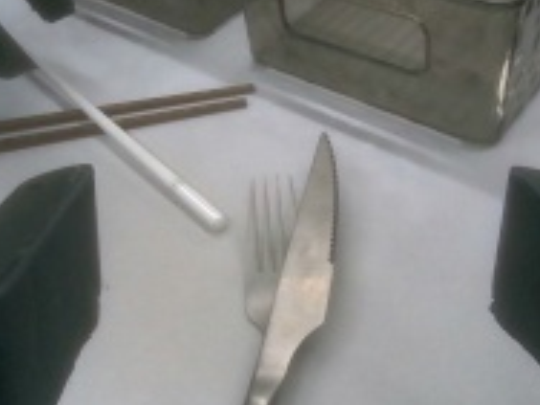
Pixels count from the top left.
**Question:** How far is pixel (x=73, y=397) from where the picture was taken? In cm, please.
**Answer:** Approximately 24 centimeters.

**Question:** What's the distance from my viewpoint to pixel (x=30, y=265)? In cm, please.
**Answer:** Approximately 7 centimeters.

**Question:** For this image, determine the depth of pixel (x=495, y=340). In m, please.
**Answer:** Approximately 0.23 meters.

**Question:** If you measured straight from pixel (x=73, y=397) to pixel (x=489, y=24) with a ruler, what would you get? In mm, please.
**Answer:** Approximately 216 millimeters.

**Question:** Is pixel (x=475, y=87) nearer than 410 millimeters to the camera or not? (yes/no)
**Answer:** Yes.

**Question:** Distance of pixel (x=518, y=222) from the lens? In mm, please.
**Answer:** Approximately 95 millimeters.

